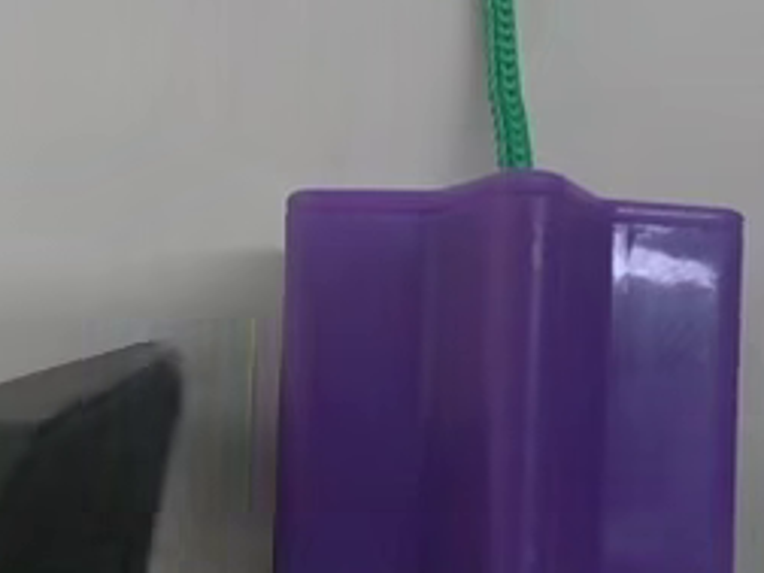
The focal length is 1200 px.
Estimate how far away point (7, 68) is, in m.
0.106
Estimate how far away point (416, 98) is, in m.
0.107
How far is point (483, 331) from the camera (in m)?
0.078
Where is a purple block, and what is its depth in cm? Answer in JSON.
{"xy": [507, 344], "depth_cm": 7.7}
